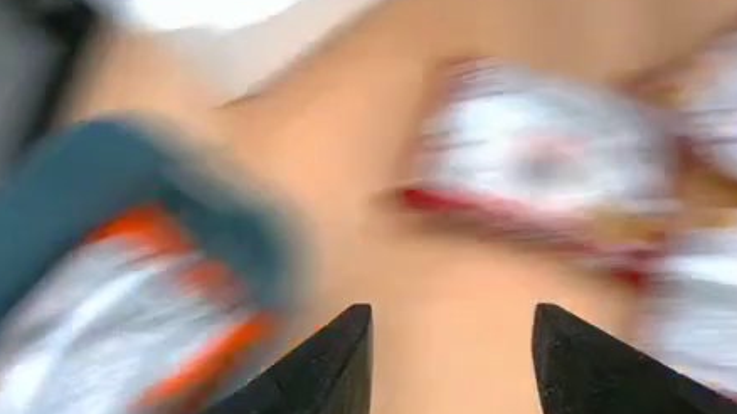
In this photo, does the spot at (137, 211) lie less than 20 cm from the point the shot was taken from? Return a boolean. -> false
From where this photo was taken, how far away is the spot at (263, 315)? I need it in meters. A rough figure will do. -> about 0.25 m
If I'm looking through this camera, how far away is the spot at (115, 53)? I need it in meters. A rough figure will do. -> about 0.39 m
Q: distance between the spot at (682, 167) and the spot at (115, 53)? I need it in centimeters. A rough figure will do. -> about 38 cm
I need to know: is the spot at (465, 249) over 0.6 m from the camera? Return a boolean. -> false
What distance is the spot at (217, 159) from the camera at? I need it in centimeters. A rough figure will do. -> about 35 cm
